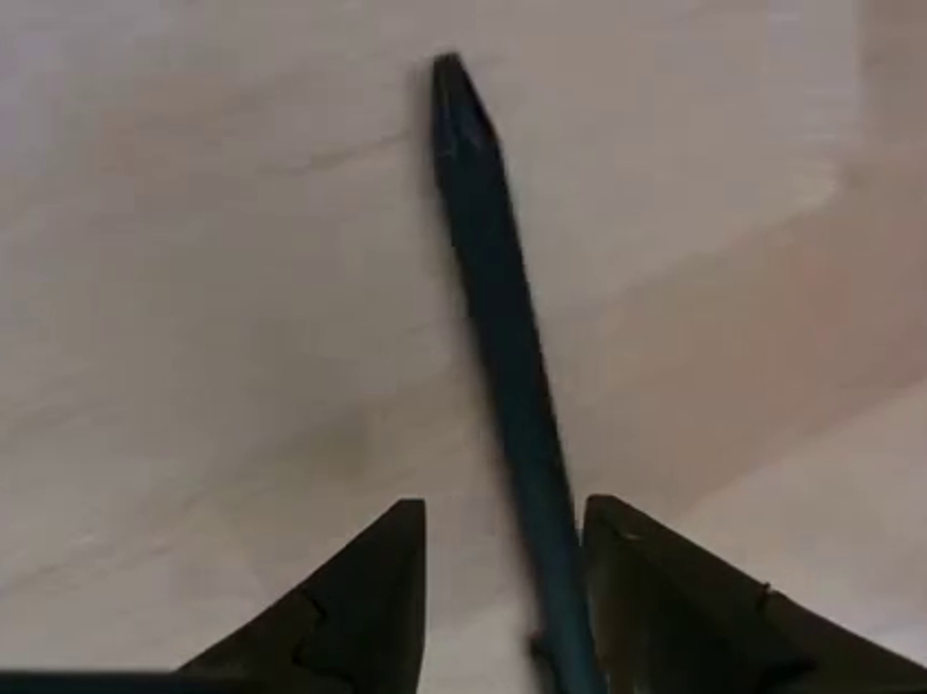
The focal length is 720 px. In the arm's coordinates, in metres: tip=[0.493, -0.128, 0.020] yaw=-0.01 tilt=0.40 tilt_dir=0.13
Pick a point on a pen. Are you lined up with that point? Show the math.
Pen: at (509, 397)
Where the gripper would land: (441, 484)
Gap right in the picture ~ 0.011 m
Gap up in the picture ~ 0.015 m
Picture right, in the arm's axes = (cos(yaw), sin(yaw)) = (cos(-0.01), sin(-0.01)) = (1.000, -0.010)
Picture up, in the arm's axes = (-sin(yaw), cos(yaw)) = (0.010, 1.000)
Move = gap right * picture right + gap up * picture up = 0.011 * (1.000, -0.010) + 0.015 * (0.010, 1.000) = (0.011, 0.015) m
Target = tip + move = (0.493, -0.128) + (0.011, 0.015) = (0.504, -0.113) m
Length of the move = sqrt(0.011**2 + 0.015**2) = 0.019 m
Lined up (within 0.02 m)? 0.019 < 0.02, so yes
